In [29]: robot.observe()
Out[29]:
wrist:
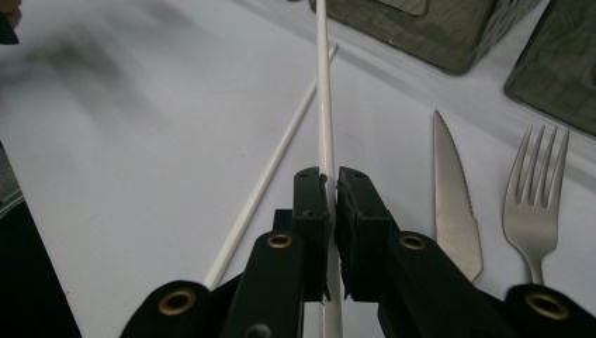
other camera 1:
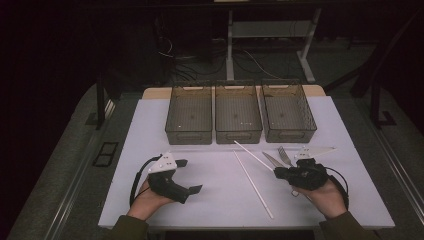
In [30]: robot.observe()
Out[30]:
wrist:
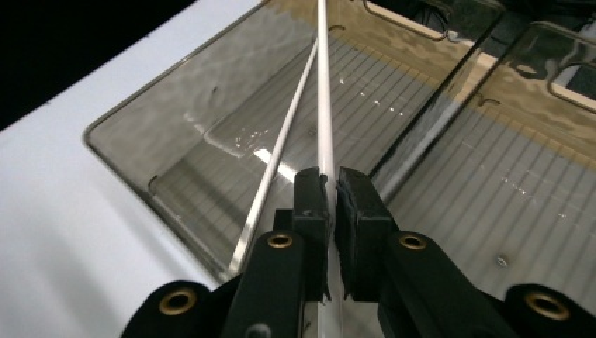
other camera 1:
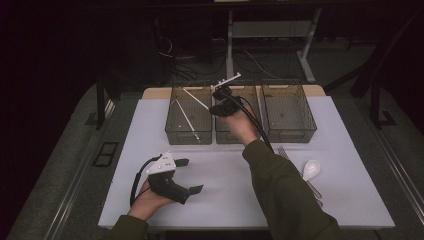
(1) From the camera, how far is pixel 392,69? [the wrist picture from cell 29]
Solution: 22.0 cm from the camera.
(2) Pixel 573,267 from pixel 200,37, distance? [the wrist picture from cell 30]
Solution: About 38.3 cm apart.
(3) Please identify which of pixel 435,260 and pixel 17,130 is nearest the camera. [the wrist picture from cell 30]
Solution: Pixel 435,260, by the look of it.
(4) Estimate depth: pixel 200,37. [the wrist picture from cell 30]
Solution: 33.8 cm or so.
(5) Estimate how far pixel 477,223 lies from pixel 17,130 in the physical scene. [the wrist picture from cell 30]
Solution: Estimated: 41.7 cm.
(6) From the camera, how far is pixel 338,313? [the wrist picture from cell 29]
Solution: It's about 8.1 cm away.
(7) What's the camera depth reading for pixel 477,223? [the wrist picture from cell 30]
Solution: Estimated at 21.8 cm.
